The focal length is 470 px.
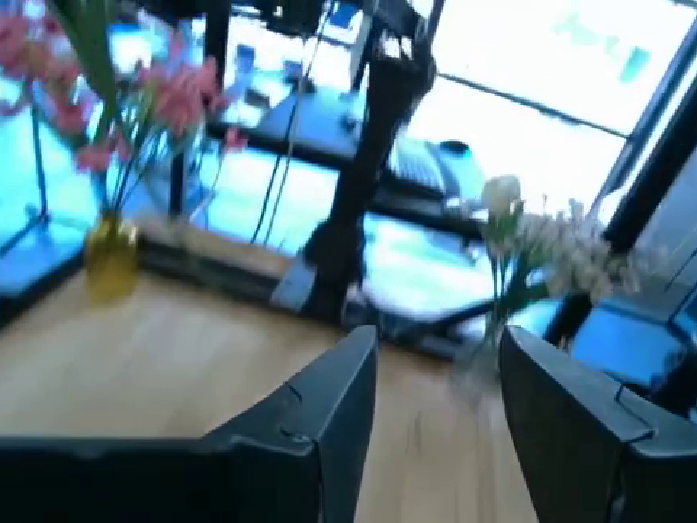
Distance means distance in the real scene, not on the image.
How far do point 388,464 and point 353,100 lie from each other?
43.68 inches

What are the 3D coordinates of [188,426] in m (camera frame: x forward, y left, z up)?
(0.562, 0.184, -0.191)

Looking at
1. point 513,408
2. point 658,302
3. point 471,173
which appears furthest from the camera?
point 658,302

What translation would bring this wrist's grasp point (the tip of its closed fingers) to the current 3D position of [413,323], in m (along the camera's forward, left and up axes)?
(0.662, -0.087, -0.082)

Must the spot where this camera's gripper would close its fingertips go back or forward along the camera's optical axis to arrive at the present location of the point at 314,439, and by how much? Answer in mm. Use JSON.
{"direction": "back", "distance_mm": 49}

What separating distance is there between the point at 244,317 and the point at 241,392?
14.7cm

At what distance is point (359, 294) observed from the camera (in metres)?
0.81

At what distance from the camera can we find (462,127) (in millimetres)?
3490

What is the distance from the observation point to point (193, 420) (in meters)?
0.57

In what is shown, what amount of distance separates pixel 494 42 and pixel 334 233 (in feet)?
10.11

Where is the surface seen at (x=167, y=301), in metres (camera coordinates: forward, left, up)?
(0.728, 0.266, -0.060)

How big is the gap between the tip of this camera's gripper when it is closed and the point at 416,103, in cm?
53.3

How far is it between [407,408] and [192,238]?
485 millimetres

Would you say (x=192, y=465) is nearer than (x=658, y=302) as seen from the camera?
Yes

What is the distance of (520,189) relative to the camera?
53.3 cm

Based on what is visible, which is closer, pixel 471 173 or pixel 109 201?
pixel 109 201

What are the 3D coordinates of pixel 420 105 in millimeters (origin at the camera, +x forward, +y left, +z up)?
(594, -93, 199)

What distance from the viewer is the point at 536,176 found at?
3.52 meters

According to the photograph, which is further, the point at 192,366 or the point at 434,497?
the point at 192,366

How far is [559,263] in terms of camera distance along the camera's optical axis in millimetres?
543

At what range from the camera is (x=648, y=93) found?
10.176 ft

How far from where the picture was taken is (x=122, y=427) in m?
0.54

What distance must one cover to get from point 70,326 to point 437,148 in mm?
1105

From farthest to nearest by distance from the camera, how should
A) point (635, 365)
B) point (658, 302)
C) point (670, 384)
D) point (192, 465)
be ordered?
point (658, 302) > point (635, 365) > point (670, 384) > point (192, 465)

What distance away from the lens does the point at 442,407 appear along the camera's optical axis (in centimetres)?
67.0

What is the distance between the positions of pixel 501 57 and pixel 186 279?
3.15 metres

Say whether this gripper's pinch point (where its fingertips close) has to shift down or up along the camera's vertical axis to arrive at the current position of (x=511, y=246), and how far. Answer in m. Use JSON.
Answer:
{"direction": "up", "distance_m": 0.039}
